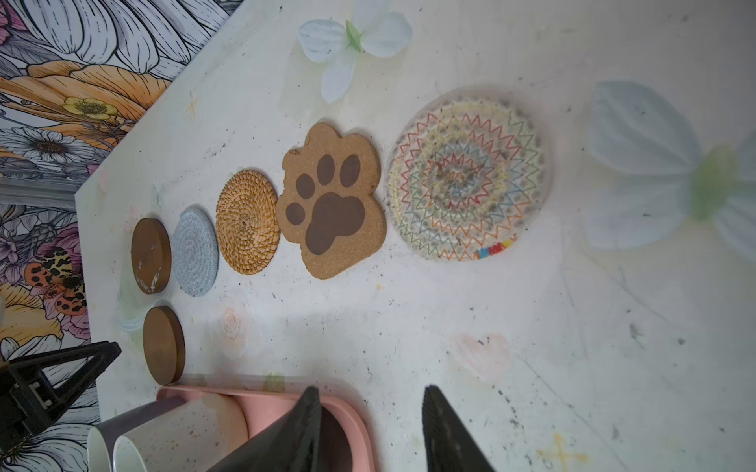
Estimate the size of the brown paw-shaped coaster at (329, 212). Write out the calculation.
Actual size ≈ 12.3 cm
Edges: (321, 123), (336, 273)
Size in pixels = sqrt((336 - 321)^2 + (273 - 123)^2) = 151 px
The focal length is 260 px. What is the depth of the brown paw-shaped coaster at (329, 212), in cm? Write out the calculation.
Depth = focal length * actual size / size in pixels = 260 * 12.3 / 151 = 21.2 cm
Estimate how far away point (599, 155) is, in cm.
14.4
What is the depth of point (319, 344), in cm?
24.9
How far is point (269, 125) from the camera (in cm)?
27.4
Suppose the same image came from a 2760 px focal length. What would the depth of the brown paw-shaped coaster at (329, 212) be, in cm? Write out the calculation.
Depth = focal length * actual size / size in pixels = 2760 * 12.3 / 151 = 224.8 cm
